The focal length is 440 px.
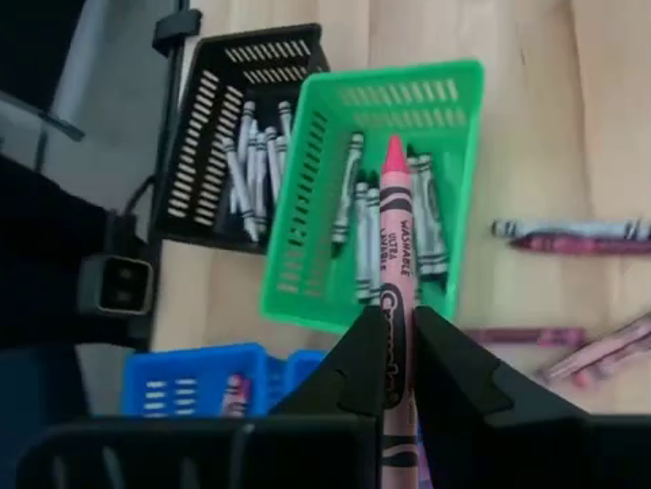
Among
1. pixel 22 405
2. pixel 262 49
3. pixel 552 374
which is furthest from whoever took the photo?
pixel 22 405

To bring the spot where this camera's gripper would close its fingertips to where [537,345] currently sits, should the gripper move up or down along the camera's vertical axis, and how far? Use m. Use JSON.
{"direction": "down", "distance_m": 0.036}

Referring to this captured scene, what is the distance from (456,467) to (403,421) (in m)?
0.022

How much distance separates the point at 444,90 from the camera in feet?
0.804

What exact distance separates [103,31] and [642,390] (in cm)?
231.5

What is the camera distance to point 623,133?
23.2cm

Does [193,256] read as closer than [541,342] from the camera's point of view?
No

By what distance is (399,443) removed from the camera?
0.092 meters

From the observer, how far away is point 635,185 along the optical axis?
22.4 centimetres

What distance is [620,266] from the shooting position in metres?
0.220

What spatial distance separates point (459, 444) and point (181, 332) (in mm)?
322

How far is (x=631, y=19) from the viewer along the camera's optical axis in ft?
0.793

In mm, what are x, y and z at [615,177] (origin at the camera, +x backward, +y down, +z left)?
(-229, -37, -159)

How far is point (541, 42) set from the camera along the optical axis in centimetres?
26.5

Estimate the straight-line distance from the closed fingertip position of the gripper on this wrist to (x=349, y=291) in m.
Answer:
0.182

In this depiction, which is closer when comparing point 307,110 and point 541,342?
point 541,342

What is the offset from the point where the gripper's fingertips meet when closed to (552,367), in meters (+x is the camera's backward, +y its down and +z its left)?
(-0.116, 0.046, -0.102)

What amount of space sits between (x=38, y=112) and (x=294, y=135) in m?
2.102

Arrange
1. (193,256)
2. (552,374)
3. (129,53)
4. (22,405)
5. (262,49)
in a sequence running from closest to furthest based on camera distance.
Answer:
1. (552,374)
2. (262,49)
3. (193,256)
4. (22,405)
5. (129,53)

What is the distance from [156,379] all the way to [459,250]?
224 mm

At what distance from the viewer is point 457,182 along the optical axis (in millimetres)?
269

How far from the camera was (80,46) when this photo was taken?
1971mm

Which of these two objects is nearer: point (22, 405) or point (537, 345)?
point (537, 345)

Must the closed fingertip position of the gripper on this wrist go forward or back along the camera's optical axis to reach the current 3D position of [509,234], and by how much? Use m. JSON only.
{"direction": "forward", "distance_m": 0.138}

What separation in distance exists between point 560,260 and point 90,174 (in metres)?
1.910

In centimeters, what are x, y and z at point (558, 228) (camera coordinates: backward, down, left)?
(-23.3, -0.9, -12.8)

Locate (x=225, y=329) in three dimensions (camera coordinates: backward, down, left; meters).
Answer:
(-0.339, 0.064, 0.074)
